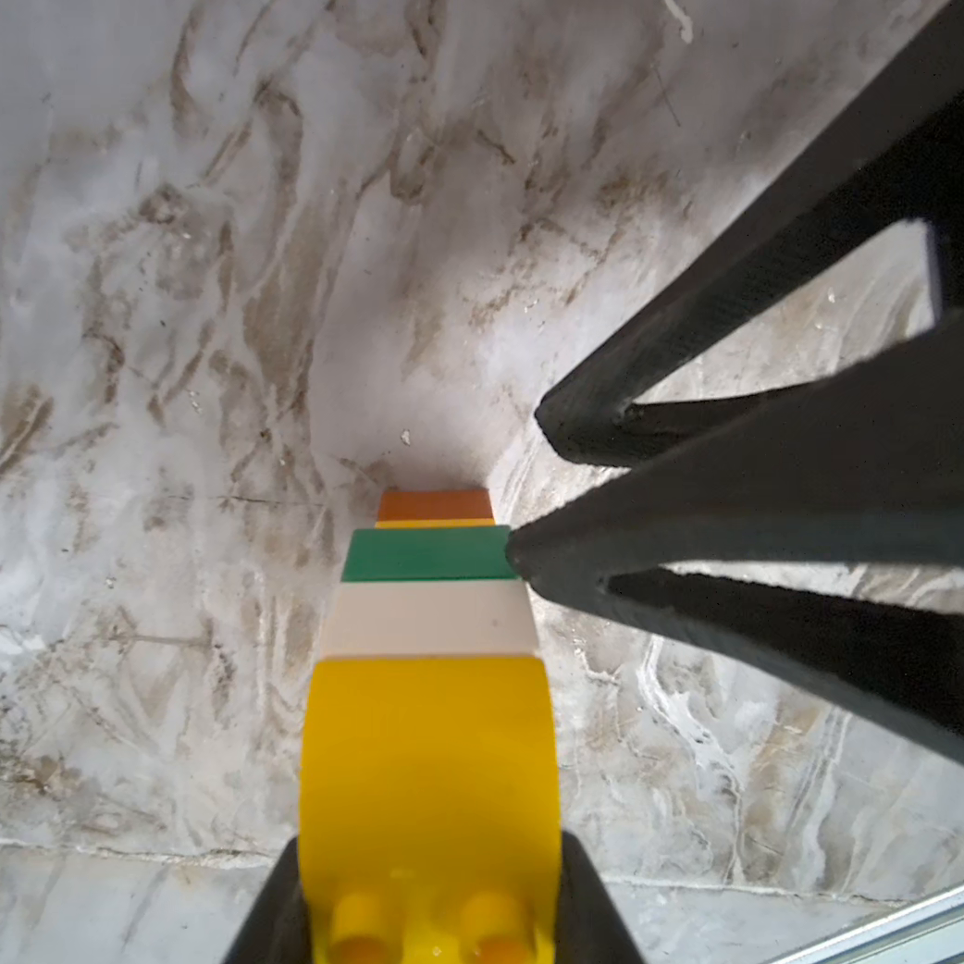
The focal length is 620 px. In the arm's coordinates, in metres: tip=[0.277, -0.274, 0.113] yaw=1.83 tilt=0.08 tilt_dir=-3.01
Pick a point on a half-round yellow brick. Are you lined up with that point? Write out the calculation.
Half-round yellow brick: at (427, 752)
Spot straight below the gripper: (435, 867)
Gap right in the image ≈ 0.000 m
Gap up in the image ≈ 0.026 m
Image right, in the arm's axes = (cos(yaw), sin(yaw)) = (cos(1.83), sin(1.83)) = (-0.256, 0.967)
Image up, in the arm's axes = (-sin(yaw), cos(yaw)) = (-0.967, -0.256)
Move = gap right · image right + gap up · image up = 0.000 · (-0.256, 0.967) + 0.026 · (-0.967, -0.256) = (-0.025, -0.007) m
Goal = tip + move = (0.277, -0.274) + (-0.025, -0.007) = (0.252, -0.281) m
Distance to move = √((-0.025)² + (-0.007)²) = 0.026 m
Lined up (within 0.02 m)? 0.026 ≥ 0.02, so no
